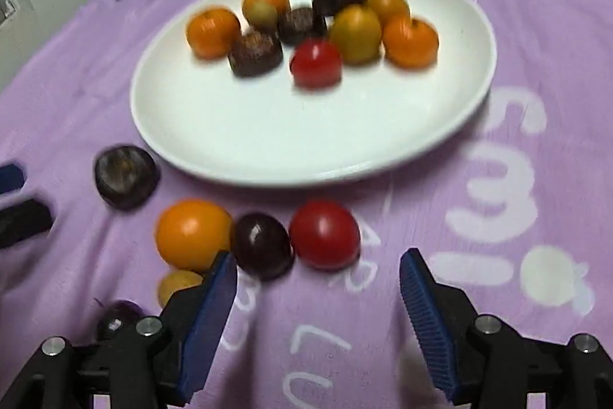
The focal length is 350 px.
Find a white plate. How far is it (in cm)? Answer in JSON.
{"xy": [225, 128], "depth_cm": 21.9}
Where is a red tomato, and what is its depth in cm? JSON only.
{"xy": [323, 229], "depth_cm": 14.6}
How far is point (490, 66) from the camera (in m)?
0.18
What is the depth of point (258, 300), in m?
0.16
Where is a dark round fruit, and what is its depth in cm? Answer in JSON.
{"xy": [260, 242], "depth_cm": 15.1}
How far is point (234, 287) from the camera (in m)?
0.12
